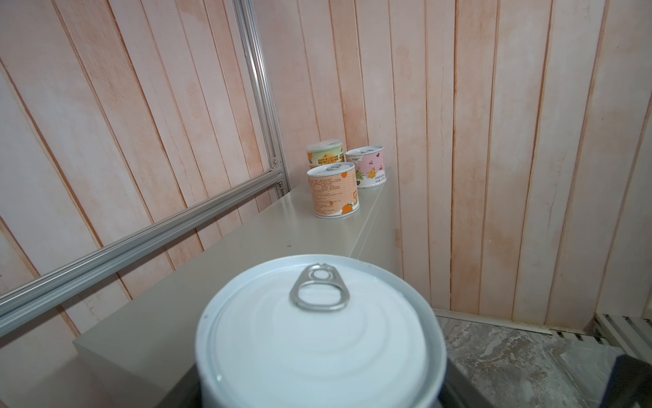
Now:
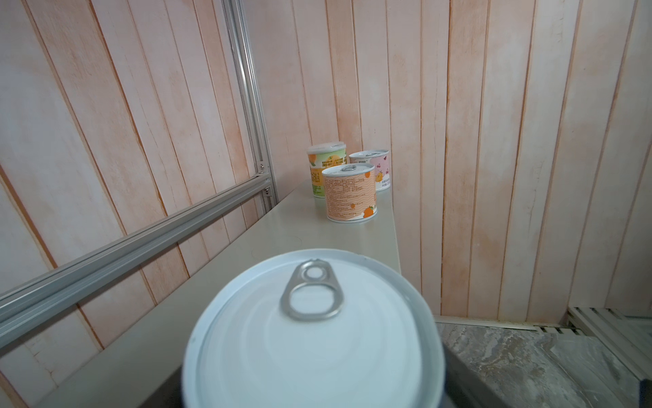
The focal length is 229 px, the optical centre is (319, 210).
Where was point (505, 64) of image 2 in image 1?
[519, 48]
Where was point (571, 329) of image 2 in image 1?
[594, 337]
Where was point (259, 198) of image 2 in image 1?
[273, 190]
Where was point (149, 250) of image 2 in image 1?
[169, 236]
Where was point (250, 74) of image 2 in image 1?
[262, 77]
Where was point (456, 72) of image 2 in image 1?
[463, 60]
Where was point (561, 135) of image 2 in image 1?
[587, 123]
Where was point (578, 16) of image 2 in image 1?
out of view
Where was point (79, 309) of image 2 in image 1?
[120, 279]
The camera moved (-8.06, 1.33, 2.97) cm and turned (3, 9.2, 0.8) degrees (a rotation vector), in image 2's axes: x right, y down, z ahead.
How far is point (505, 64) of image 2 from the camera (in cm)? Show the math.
Match in image 1: (519, 48)
Lens distortion: small, but non-square pixels can throw off triangulation
Depth ≈ 45.2 cm
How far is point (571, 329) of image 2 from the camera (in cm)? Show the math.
Match in image 1: (594, 337)
Lens distortion: small, but non-square pixels can throw off triangulation
Depth ≈ 52.9 cm
